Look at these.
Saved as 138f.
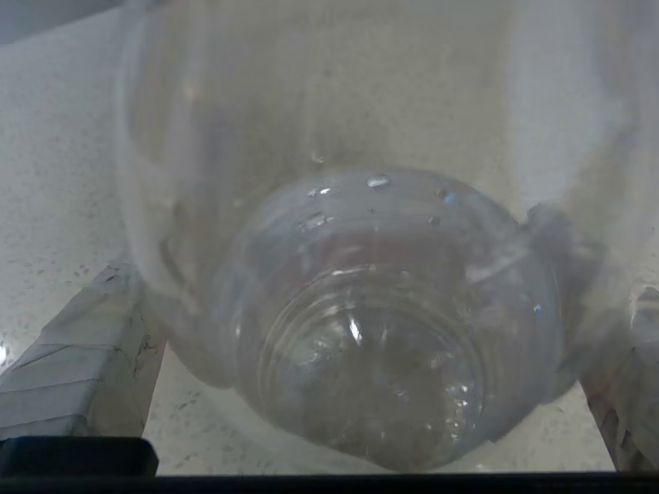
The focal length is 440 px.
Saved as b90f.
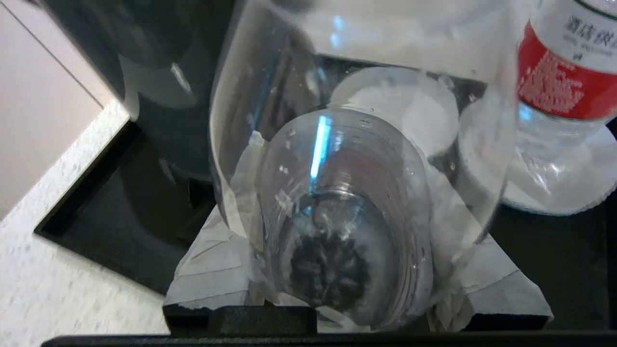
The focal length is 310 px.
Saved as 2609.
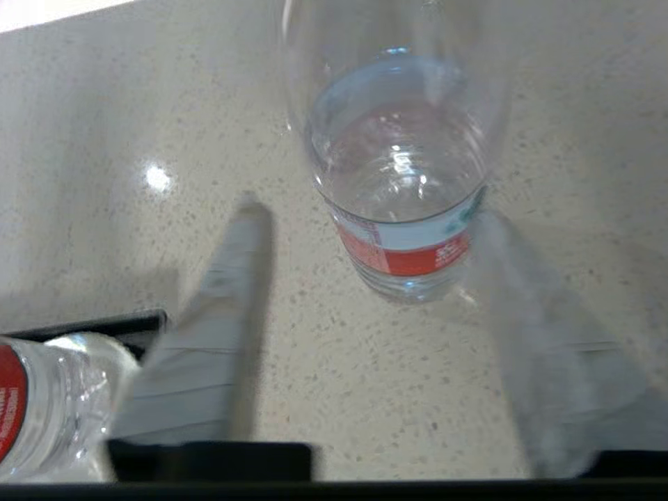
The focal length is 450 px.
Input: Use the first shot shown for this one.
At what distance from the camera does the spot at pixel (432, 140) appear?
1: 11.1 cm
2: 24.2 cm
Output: 2
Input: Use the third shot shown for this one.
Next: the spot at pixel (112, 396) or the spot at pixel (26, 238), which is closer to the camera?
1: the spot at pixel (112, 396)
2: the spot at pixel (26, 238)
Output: 1
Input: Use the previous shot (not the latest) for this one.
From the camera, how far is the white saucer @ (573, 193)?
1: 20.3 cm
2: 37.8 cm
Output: 1
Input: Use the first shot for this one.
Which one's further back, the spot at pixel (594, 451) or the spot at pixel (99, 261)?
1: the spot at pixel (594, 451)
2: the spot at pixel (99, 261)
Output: 2
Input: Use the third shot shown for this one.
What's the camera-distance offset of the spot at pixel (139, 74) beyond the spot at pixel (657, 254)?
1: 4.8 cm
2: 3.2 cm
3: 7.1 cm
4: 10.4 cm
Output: 4
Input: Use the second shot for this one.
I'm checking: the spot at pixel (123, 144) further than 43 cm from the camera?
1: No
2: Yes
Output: 1
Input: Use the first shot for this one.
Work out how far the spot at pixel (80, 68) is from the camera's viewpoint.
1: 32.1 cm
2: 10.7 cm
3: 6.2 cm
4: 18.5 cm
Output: 1
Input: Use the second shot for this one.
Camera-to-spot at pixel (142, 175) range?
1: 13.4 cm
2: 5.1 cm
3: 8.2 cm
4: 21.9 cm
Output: 4
